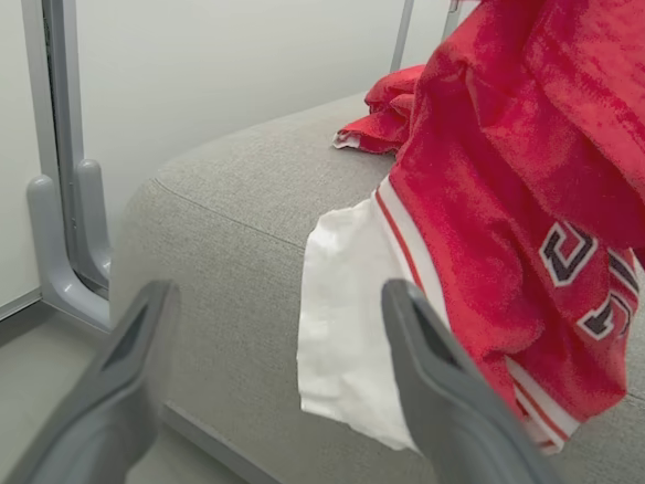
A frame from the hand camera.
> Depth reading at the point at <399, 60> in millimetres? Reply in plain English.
It's 1602 millimeters away.
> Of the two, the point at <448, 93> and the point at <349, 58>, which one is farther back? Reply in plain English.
The point at <349, 58> is further.
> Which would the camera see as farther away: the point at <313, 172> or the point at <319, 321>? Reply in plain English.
The point at <313, 172>, it's more distant.
